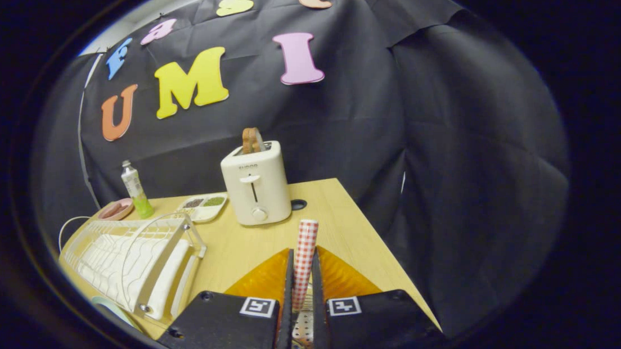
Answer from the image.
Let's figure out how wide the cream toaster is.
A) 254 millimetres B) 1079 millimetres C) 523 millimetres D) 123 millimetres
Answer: D) 123 millimetres
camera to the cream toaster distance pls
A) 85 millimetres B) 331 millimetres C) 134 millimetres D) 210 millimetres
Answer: B) 331 millimetres
